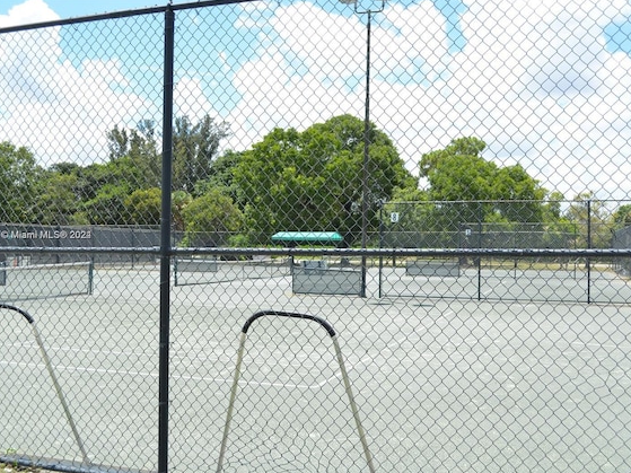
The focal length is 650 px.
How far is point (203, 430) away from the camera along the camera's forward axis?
557 centimetres

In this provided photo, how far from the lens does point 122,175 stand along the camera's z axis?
5.12 metres

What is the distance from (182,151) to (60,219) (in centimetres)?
174

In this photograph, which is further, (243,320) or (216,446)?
(243,320)

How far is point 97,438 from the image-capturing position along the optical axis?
5.27 m

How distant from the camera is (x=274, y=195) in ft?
15.2

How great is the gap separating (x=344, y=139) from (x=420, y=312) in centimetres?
1205

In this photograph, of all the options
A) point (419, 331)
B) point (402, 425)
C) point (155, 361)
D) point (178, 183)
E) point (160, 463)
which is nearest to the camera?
point (160, 463)

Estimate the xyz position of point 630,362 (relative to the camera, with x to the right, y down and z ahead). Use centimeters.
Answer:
(443, 178, 923)

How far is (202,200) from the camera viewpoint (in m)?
5.04

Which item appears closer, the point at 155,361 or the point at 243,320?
the point at 155,361

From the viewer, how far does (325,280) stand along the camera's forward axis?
17693mm

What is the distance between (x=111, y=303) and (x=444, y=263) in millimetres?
10017

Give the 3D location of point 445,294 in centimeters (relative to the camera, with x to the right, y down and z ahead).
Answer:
(378, 168, 1905)

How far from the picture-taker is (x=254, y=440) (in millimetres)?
5320

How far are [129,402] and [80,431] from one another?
1.05 m

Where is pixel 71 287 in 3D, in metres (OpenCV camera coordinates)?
(-7.02, 1.46, 18.70)

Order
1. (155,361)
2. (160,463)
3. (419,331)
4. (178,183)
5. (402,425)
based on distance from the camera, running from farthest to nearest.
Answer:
(419,331) > (155,361) > (402,425) > (178,183) > (160,463)

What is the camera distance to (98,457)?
4.86 m

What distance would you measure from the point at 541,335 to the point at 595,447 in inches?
276

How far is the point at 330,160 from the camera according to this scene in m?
4.72

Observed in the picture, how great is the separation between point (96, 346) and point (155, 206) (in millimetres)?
3294
